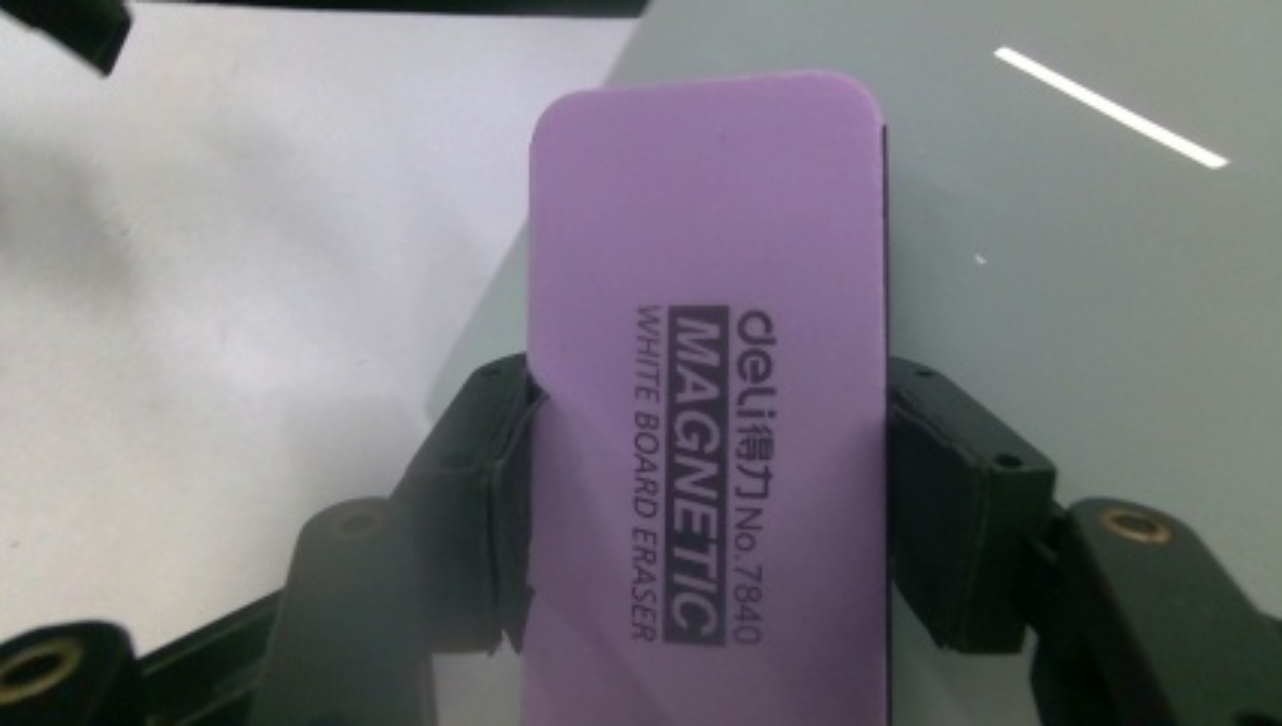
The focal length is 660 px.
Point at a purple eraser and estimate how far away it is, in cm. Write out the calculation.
Position in the image: (709, 183)
Opposite edges: (548, 399), (884, 399)
Size in pixels = 884 - 548 = 336 px
Real size: about 4.0 cm
Distance from the camera = focal length * real size / size in pixels = 660 * 4.0 / 336 = 7.9 cm
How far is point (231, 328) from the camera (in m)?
0.208
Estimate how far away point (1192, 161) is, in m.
0.103
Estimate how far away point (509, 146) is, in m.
0.320
